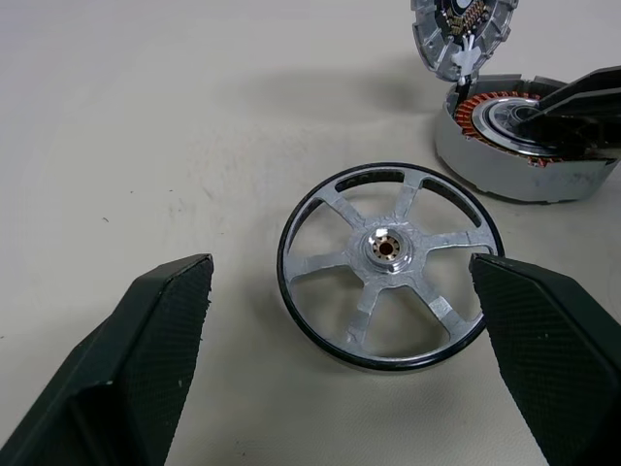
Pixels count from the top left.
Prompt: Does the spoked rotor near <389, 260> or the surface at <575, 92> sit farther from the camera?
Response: the surface at <575, 92>

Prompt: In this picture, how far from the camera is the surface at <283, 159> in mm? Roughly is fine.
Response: approximately 221 millimetres

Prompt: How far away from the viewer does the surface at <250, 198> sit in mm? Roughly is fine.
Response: approximately 201 millimetres

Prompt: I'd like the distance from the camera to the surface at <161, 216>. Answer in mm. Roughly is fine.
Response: approximately 195 millimetres

